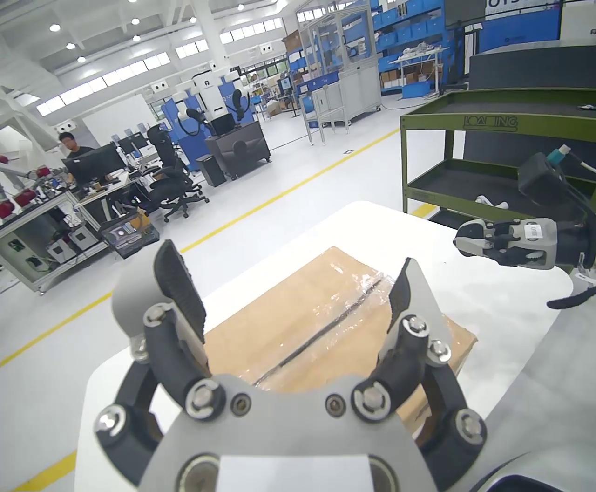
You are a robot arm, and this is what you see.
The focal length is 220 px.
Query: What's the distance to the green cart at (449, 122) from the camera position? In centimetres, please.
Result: 75.3 centimetres
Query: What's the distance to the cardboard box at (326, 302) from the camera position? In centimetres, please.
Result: 31.6 centimetres
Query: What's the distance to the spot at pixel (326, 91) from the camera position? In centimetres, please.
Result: 371.4 centimetres
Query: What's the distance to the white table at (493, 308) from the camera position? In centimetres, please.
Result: 38.7 centimetres
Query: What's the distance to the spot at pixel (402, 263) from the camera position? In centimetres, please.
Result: 53.7 centimetres
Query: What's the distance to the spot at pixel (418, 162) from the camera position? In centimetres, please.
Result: 227.0 centimetres
